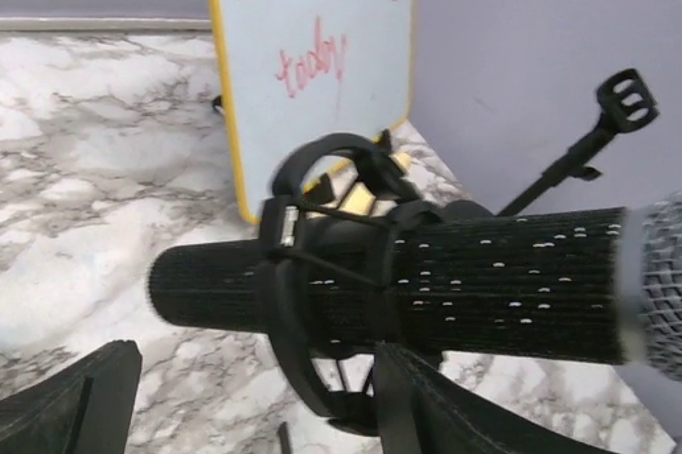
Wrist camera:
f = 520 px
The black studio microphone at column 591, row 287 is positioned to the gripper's right.
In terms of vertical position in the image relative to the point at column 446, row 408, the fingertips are further up.
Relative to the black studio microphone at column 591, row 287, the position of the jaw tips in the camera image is lower.
